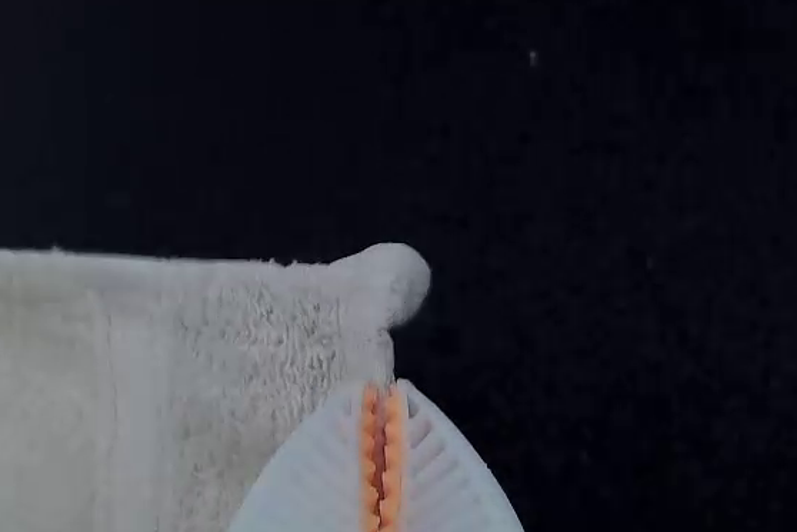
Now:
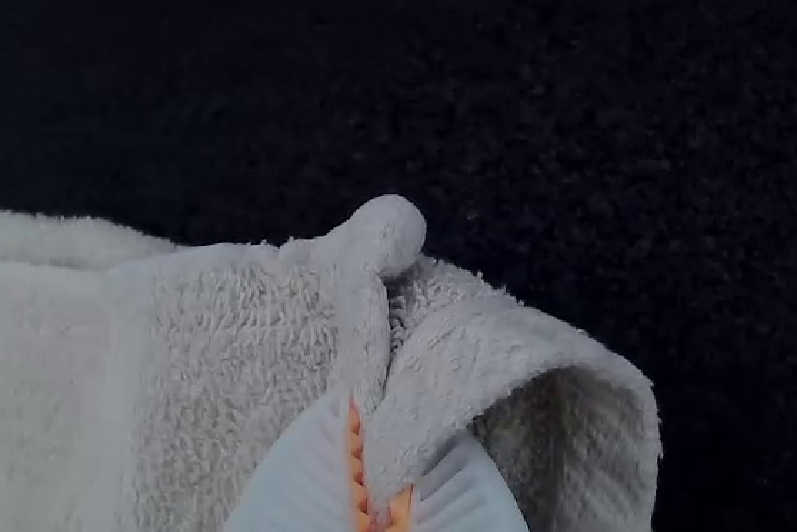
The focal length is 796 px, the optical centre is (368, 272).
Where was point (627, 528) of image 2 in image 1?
out of view
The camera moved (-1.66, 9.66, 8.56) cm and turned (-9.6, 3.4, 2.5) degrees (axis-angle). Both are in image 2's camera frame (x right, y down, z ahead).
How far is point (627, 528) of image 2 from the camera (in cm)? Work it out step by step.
Match in image 1: out of view, so can't triangulate
Estimated depth ≈ 12.2 cm
